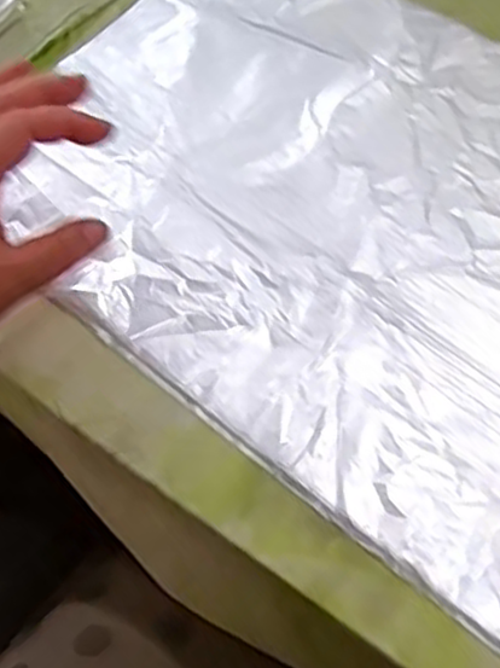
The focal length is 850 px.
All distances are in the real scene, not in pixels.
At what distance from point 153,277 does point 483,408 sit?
18.8cm

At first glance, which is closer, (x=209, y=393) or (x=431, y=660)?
(x=431, y=660)

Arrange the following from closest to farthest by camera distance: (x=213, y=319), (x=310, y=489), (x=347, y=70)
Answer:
(x=310, y=489) → (x=213, y=319) → (x=347, y=70)

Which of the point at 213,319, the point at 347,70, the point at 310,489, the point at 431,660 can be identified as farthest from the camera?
the point at 347,70

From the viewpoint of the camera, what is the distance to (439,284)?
0.456 m

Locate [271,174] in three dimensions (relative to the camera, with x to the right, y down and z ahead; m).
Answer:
(0.013, -0.095, 0.501)

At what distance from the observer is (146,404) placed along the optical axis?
446 mm

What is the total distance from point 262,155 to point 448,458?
0.210m

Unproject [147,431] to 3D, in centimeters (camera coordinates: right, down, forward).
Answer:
(-5.2, 4.9, 44.1)

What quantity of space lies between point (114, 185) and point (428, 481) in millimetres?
252

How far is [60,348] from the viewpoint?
464 mm

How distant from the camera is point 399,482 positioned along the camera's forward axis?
0.410m

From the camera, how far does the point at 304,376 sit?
1.439 feet

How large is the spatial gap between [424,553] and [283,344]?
0.406 ft

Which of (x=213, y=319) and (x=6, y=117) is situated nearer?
(x=6, y=117)

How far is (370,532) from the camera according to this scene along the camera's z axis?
1.306 ft

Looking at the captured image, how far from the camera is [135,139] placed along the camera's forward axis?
0.520 metres

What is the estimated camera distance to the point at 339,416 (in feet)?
1.401

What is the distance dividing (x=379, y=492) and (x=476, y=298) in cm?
11.7

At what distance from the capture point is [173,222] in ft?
1.603

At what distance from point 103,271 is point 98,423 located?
0.282 ft

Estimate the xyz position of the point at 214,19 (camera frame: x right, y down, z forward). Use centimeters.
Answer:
(-2.4, -21.4, 56.1)

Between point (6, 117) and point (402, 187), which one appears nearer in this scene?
point (6, 117)
